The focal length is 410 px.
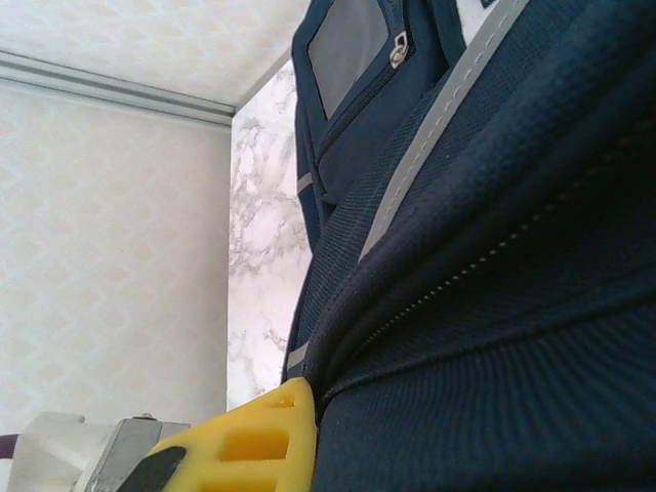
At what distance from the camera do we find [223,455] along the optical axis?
0.063 metres

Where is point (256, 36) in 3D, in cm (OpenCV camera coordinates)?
(-8.3, -24.9, 47.0)

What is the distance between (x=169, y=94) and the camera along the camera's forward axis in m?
0.623

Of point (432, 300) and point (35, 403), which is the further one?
point (35, 403)

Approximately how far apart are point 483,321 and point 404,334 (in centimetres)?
1.6

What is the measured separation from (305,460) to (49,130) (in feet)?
2.177

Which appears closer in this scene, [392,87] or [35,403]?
[392,87]

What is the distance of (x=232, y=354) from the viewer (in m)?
0.600

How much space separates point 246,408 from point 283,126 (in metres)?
0.438

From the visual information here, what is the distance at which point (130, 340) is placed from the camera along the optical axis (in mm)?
602

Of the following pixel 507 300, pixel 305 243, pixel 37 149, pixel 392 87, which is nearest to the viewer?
pixel 507 300

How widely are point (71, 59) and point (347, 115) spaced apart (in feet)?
1.498

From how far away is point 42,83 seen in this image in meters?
0.543

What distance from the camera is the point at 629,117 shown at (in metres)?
0.054

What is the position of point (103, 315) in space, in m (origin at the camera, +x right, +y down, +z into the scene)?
(-0.328, 0.096, 0.585)

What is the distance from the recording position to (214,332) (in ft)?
2.195

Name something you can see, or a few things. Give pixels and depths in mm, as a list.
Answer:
- bag (493, 308): 64 mm

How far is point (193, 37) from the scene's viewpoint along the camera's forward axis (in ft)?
1.544
